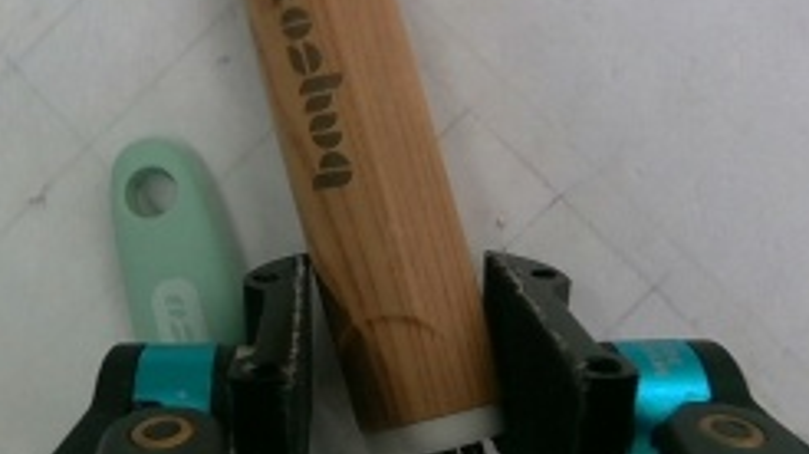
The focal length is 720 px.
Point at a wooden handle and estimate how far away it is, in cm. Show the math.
Position in the image: (366, 172)
Opposite edges: (290, 185), (436, 144)
Span in the image = sqrt((436 - 290)**2 + (185 - 144)**2) = 152 px
Real span ~ 2.1 cm
Distance = focal length * real span / span in the image = 720 * 2.1 / 152 = 9.9 cm
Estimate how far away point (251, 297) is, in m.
0.088
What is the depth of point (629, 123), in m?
0.107
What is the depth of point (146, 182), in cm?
11.2
